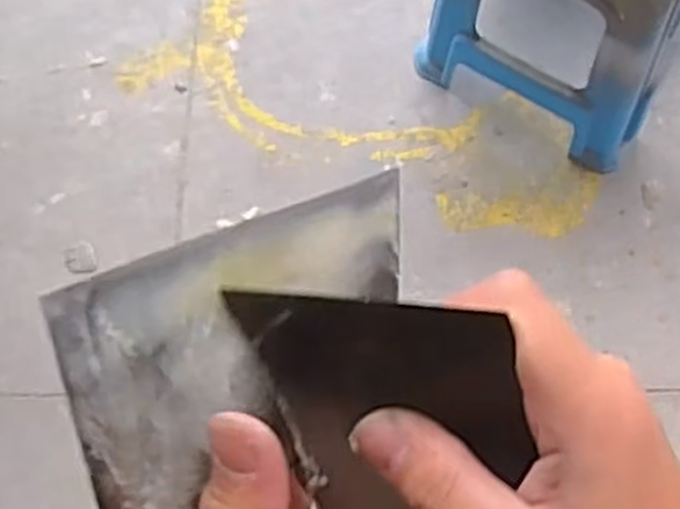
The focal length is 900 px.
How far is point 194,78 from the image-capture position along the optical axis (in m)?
1.487

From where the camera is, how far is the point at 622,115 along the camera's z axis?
4.102 ft

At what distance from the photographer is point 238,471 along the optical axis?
22.9cm

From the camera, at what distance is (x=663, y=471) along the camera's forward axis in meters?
0.241

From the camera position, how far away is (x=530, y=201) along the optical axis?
4.436ft

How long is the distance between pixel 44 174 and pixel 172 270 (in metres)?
1.357

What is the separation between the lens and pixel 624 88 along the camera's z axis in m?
1.186

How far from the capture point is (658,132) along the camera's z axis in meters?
1.394

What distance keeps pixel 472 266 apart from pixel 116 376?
116.3cm

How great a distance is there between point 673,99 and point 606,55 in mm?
326

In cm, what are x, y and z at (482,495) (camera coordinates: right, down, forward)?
(3.9, 6.6, 24.6)

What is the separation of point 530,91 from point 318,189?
1.170 ft

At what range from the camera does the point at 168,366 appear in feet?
0.774

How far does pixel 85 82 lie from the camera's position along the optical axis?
1.516 m

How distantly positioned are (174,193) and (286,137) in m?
0.208

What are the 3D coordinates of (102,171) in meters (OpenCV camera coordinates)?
(-0.371, -0.136, 1.520)

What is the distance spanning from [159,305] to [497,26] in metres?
1.382

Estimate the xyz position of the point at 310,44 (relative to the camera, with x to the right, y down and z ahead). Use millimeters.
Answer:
(-44, -343, 1485)
